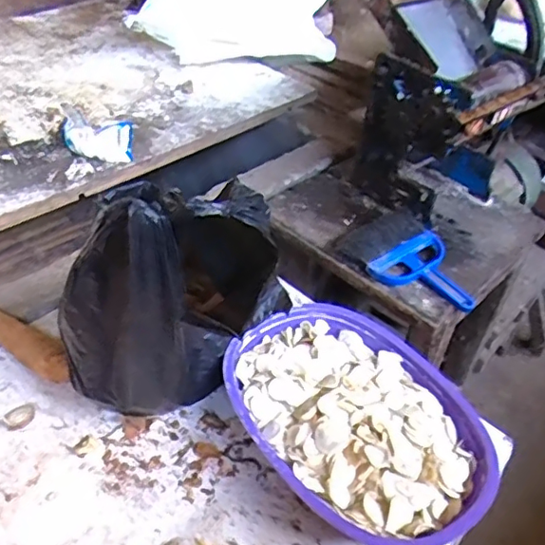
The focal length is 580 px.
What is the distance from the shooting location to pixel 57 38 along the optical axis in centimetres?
142.0

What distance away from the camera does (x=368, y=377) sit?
0.637 metres

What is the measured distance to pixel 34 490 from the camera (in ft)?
1.936

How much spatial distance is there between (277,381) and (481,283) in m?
0.413

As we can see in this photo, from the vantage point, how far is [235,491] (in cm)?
59.7

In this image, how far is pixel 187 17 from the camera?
132.8 cm

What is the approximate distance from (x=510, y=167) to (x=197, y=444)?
912mm

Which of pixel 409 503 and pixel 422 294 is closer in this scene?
pixel 409 503

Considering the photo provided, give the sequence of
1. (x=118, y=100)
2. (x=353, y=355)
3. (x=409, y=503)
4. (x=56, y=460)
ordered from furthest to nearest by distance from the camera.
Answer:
(x=118, y=100)
(x=353, y=355)
(x=56, y=460)
(x=409, y=503)

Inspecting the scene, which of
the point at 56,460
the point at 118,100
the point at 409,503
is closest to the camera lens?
the point at 409,503

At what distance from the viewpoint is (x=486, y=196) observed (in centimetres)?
101.2

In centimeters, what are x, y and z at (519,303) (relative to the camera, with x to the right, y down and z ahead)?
(57.2, 7.1, 133.1)

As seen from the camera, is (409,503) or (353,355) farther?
(353,355)

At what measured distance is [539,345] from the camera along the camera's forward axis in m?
1.557

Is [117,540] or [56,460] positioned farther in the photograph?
[56,460]

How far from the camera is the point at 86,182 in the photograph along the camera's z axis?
0.968m

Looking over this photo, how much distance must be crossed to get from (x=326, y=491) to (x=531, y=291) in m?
0.964

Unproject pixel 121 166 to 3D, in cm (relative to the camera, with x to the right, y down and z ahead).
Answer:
(-26.4, -18.5, 100.3)

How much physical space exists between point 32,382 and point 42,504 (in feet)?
0.523

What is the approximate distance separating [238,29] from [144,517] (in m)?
1.149

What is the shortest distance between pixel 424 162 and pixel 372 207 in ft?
0.477

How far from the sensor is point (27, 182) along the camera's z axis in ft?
3.113

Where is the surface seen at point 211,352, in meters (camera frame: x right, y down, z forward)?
(-0.069, 0.090, 0.646)
